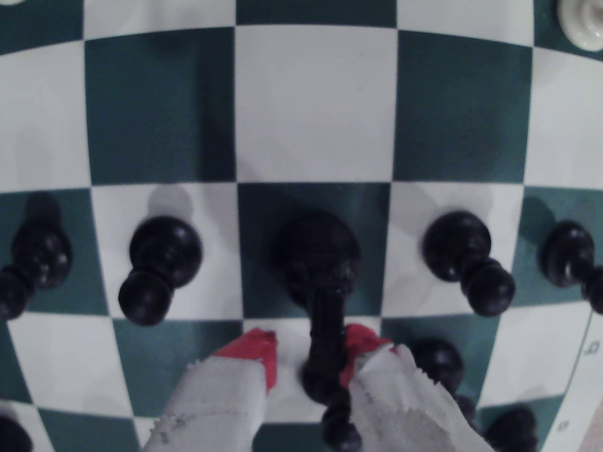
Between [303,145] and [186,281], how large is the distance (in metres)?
0.042

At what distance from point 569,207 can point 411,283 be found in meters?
0.051

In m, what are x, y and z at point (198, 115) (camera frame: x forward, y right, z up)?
(0.114, -0.023, 0.025)

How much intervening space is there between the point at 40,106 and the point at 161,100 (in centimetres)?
3.3

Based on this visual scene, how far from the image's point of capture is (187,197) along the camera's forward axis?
0.120 m

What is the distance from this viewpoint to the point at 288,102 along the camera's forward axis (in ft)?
0.374

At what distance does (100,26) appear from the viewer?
104 mm

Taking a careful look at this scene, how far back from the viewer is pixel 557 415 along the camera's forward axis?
0.155 metres

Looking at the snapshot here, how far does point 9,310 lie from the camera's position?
0.097m

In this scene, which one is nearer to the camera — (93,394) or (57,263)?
(57,263)

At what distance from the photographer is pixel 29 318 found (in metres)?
0.130

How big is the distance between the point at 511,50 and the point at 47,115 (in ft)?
0.378

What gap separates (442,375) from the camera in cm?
12.8

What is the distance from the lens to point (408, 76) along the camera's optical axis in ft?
0.370

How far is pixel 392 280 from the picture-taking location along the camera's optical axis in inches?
5.15

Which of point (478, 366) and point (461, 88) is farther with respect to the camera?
point (478, 366)

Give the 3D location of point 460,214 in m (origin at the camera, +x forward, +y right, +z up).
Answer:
(0.124, 0.040, 0.003)

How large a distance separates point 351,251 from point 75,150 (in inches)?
2.82

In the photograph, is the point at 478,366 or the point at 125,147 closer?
the point at 125,147

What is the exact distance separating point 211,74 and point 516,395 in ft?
0.441

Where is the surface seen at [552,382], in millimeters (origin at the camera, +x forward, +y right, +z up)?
(149, 86, -53)
